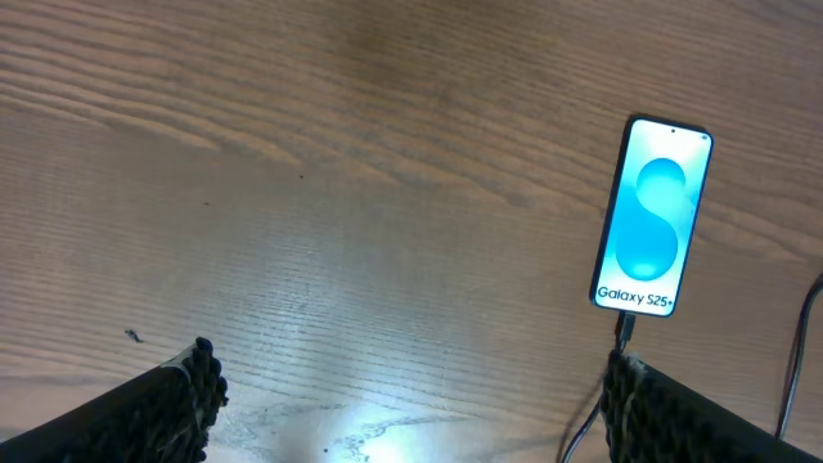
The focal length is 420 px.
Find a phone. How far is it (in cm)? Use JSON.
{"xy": [661, 171], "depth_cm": 33.7}
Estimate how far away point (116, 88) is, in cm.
29.0
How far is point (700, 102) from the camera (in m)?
0.344
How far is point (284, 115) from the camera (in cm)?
30.6
